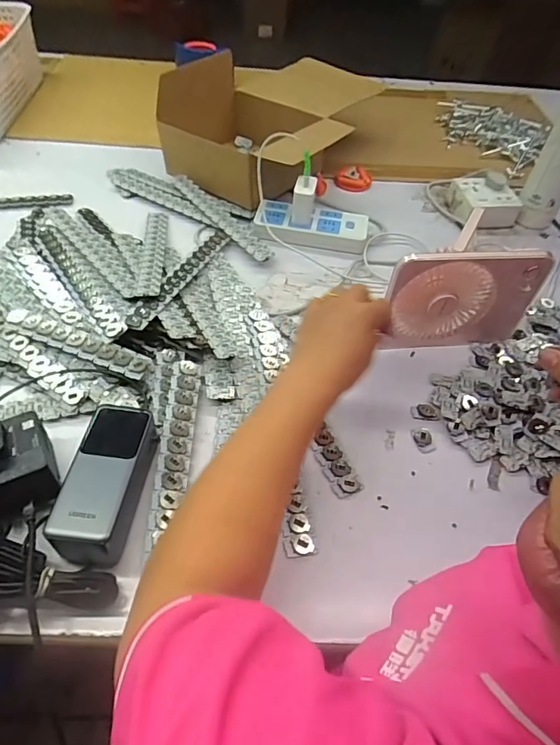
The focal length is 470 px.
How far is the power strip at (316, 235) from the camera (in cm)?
69.9
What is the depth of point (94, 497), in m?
0.388
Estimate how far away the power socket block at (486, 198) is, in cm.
75.7
